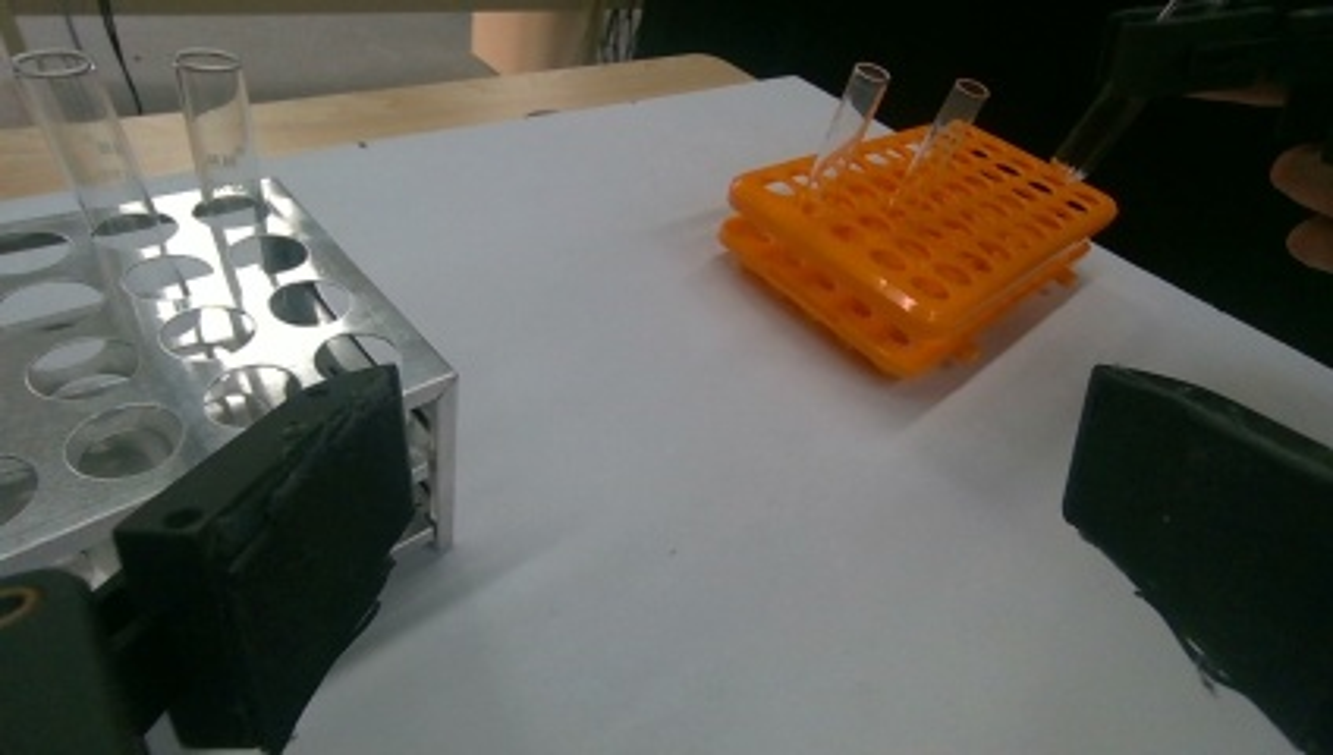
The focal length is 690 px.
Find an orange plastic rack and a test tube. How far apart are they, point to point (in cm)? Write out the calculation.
Orange plastic rack: pixel (903, 256), depth ≈ 30.9 cm
Test tube: pixel (209, 77), depth ≈ 16.7 cm
Gap across the image ≈ 22.2 cm
Depth gap = 30.9 - 16.7 = 14.2 cm
Total distance = √(gap across the image² + depth gap²) = √(22.2² + 14.2²) = 26.4 cm
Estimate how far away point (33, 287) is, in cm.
15.5
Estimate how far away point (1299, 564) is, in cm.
6.4
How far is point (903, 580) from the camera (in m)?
0.241
